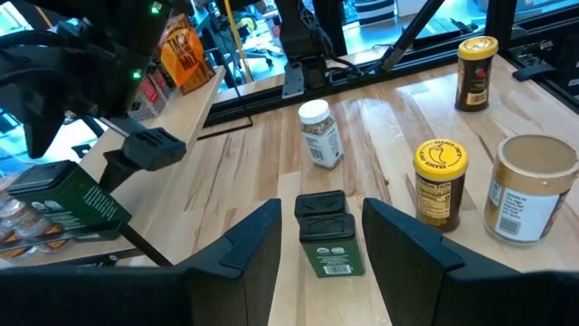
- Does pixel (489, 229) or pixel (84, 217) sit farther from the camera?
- I think pixel (489, 229).
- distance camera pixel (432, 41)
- Around 0.658 meters.
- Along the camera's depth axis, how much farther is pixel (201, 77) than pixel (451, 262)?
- Approximately 0.449 meters.
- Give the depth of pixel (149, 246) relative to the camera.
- Depth: 0.274 meters.
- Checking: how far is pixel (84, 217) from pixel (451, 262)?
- roughly 0.283 meters
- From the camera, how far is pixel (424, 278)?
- Depth: 0.064 meters.
